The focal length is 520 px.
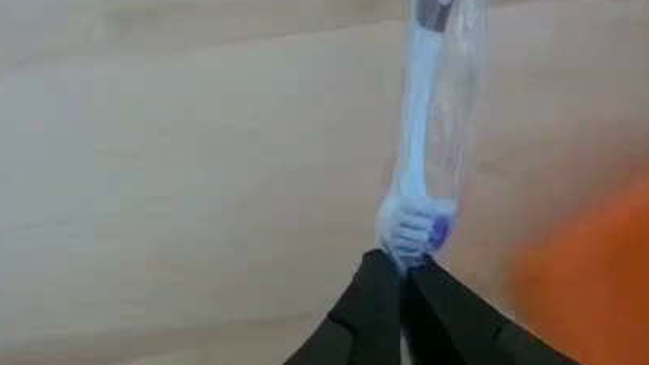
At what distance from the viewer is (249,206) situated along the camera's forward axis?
6.60 inches

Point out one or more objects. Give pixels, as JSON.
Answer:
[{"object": "purple accent", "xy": [440, 231]}]

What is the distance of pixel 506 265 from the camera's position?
0.572 ft

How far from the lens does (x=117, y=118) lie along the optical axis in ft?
0.541

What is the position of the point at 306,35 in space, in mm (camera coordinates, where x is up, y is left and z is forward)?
(48, 6, 171)

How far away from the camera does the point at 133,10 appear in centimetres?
16.6

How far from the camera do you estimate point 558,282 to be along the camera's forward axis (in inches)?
6.70

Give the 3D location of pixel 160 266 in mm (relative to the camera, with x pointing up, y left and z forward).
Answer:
(-26, 51, 165)

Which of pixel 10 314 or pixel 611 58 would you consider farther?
pixel 611 58

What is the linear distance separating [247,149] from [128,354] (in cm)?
7.4

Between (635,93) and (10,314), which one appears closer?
(10,314)

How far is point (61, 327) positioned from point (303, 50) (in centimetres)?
11.5

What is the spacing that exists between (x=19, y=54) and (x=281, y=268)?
104mm

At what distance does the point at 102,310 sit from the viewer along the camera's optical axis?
6.40 inches

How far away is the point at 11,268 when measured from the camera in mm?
160

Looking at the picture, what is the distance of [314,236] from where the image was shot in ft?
0.555
